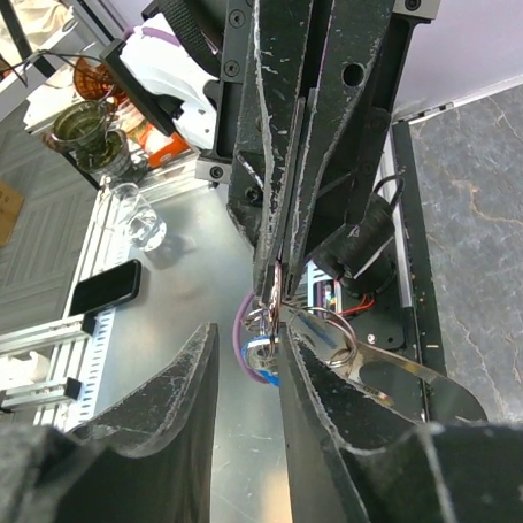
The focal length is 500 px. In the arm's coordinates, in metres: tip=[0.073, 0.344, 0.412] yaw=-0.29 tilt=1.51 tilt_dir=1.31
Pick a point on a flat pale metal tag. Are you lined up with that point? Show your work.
Flat pale metal tag: pixel (399, 370)
Spot straight below the gripper: (264, 350)
Offset right in the image ≈ -0.023 m (measured in the arm's xy plane; from this camera angle, the point appears right of the landing spot)
Offset up in the image ≈ 0.151 m (measured in the arm's xy plane; from this camera angle, the point appears below the landing spot)
Image right, in the arm's axes = (cos(yaw), sin(yaw)) = (cos(-0.29), sin(-0.29)) = (0.958, -0.286)
Image up, in the arm's axes = (-sin(yaw), cos(yaw)) = (0.286, 0.958)
Move = offset right · image right + offset up · image up = -0.023 · (0.958, -0.286) + 0.151 · (0.286, 0.958) = (0.021, 0.151) m
Target = tip + move = (0.073, 0.344) + (0.021, 0.151) = (0.094, 0.495) m
Distance to move = √(0.021² + 0.151²) = 0.152 m
Lined up (within 0.02 m)? 0.152 ≥ 0.02, so no
